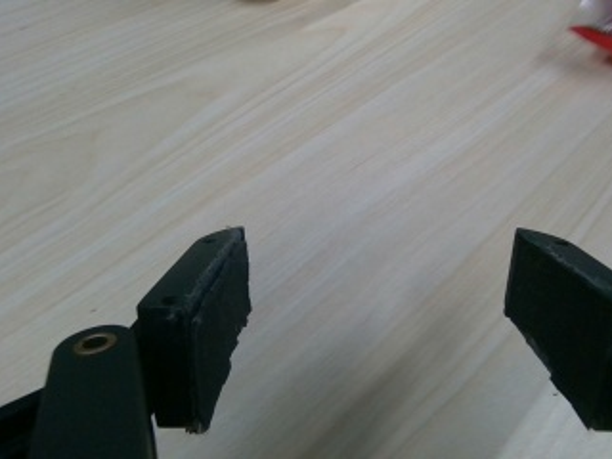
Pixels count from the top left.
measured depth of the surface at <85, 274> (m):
0.153
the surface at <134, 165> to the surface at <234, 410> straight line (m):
0.108
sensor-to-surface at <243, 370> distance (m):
0.134
